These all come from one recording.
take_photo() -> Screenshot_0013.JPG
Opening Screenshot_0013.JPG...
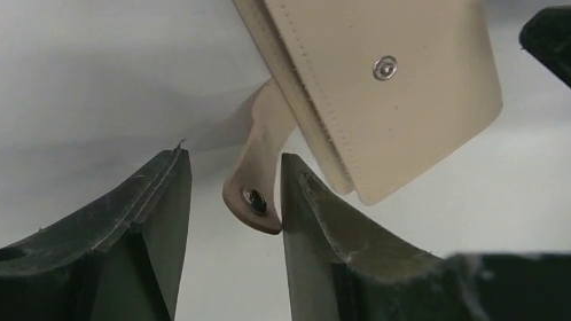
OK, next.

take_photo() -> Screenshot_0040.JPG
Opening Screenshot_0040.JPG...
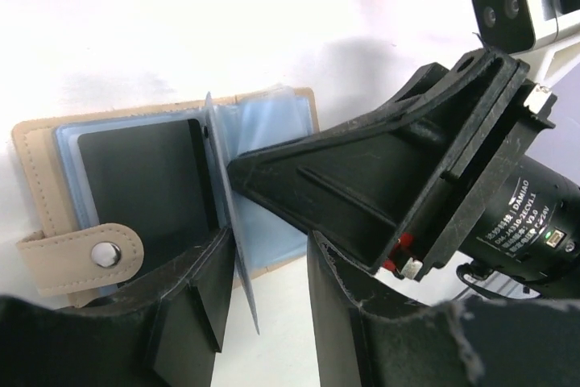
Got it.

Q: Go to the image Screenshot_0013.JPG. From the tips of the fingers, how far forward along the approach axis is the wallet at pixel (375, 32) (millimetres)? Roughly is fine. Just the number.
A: 39
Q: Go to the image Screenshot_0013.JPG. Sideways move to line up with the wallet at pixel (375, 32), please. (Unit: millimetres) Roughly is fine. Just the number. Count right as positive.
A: 45
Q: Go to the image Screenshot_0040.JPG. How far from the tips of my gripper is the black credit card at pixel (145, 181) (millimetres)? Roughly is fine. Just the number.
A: 62
